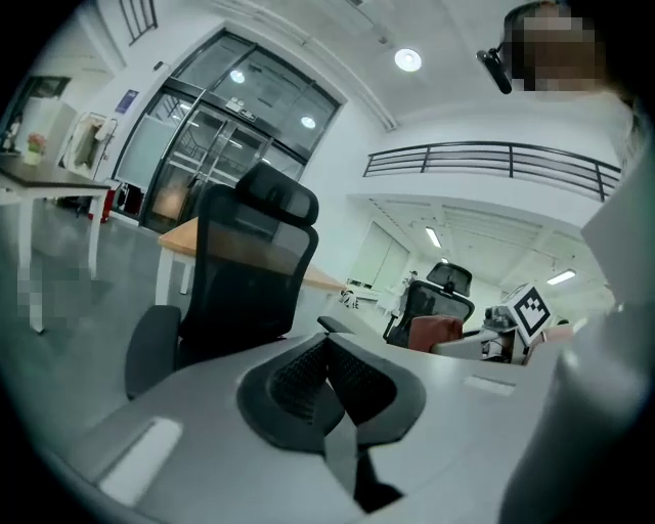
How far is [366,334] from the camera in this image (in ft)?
7.983

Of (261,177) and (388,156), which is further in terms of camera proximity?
(388,156)

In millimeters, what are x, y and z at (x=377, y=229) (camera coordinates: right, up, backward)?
(1614, 991, -4858)

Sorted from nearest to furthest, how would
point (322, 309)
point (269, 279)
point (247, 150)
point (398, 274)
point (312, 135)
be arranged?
1. point (269, 279)
2. point (322, 309)
3. point (247, 150)
4. point (312, 135)
5. point (398, 274)

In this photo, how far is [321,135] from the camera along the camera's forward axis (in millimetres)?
3028

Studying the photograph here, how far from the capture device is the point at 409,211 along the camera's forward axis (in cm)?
350.8

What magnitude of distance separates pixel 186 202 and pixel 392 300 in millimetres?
5792

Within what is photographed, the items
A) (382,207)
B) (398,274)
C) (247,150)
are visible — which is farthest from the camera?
(398,274)

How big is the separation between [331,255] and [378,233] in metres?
2.024

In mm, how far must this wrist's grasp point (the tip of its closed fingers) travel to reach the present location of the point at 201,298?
524

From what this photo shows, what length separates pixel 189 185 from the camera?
2.043 meters

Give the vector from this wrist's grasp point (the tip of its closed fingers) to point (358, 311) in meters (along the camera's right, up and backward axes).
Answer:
(0.796, -1.264, -3.717)

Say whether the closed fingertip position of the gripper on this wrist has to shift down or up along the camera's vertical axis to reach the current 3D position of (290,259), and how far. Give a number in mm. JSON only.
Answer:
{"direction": "up", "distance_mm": 57}

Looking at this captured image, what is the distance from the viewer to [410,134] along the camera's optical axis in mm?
2839

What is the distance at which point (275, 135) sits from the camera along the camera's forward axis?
250.3 centimetres

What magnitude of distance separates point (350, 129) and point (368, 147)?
70.4cm

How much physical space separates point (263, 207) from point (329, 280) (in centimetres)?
60.6

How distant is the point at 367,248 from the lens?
15.922 ft

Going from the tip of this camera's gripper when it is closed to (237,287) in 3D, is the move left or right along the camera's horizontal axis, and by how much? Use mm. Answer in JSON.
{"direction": "left", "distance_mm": 330}

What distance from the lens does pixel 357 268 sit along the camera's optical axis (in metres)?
4.867

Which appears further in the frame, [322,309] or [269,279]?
[322,309]

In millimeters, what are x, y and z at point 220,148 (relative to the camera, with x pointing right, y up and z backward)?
(-1916, 2006, -2114)

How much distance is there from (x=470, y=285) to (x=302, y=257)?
1.183 m

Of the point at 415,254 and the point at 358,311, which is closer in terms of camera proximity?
the point at 358,311

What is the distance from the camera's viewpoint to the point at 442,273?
979 millimetres

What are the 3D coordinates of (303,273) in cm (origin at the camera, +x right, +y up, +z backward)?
(-11.1, -6.3, -72.0)

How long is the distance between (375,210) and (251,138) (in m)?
3.534
